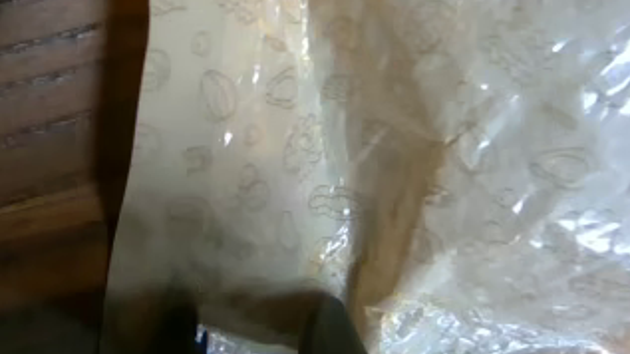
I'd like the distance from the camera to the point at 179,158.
around 0.080 metres

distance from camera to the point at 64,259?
around 0.080 metres

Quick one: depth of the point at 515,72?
around 0.089 metres

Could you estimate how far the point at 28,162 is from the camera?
around 0.072 metres

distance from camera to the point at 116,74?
around 0.073 metres

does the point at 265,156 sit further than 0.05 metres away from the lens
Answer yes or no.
yes

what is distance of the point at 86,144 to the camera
around 0.075 metres

